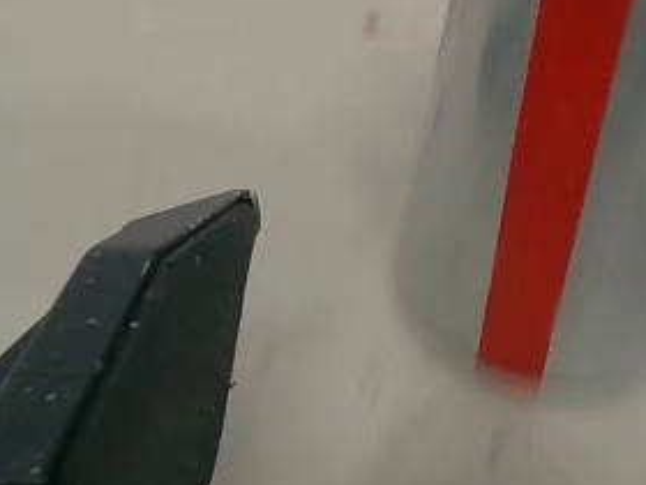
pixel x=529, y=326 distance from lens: 13.6 centimetres
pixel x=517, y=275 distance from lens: 13.1 centimetres
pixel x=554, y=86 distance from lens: 11.0 centimetres
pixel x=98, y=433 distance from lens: 6.8 centimetres
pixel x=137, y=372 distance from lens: 7.3 centimetres
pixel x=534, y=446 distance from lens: 13.5 centimetres
